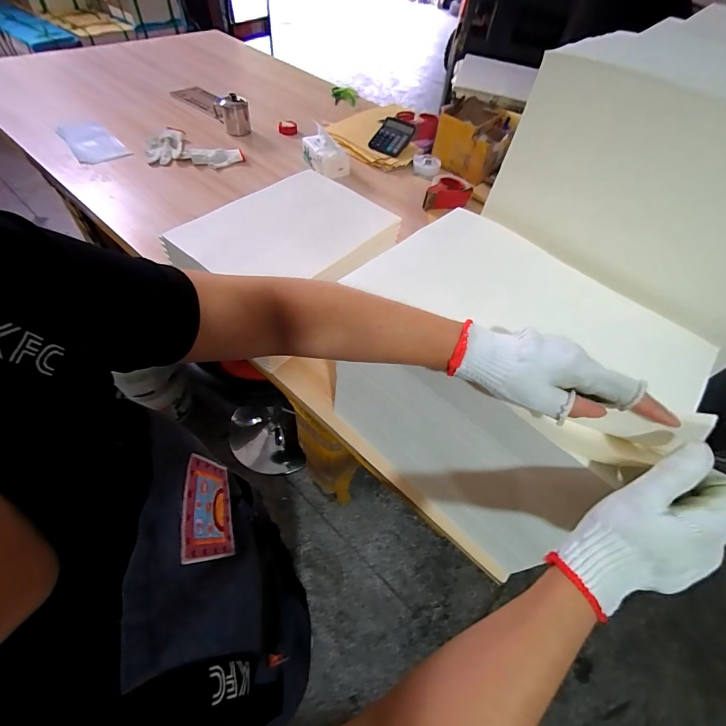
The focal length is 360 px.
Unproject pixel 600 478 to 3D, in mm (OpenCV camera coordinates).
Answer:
(208, 100, 317)

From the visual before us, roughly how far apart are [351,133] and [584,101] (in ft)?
3.45

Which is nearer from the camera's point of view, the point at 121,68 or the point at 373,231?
the point at 373,231

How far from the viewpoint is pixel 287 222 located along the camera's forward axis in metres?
0.77

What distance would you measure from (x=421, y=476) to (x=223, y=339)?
380 mm

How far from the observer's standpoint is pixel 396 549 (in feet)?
4.29

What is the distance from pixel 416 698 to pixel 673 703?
1501 millimetres

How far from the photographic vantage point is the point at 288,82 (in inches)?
63.86

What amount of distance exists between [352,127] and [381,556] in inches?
60.43

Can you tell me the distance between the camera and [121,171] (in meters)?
1.06

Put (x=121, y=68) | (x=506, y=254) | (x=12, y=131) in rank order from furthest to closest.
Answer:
(x=121, y=68)
(x=12, y=131)
(x=506, y=254)

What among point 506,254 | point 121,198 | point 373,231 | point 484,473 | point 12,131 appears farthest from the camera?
point 12,131

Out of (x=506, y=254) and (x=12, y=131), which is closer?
(x=506, y=254)

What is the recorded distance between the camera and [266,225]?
75.7 centimetres

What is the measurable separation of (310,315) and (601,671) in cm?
154.1

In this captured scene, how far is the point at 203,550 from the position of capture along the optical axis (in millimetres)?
292

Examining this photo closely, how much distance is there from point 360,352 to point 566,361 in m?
0.18

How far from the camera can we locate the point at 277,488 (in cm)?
139.1

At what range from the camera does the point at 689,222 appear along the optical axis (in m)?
0.44

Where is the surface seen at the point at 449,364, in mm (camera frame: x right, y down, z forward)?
(78, 1, 330)

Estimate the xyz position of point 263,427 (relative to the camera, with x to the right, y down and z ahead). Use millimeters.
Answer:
(-413, 268, 1509)

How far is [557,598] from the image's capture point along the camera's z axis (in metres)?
0.26

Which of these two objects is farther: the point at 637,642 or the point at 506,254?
the point at 637,642
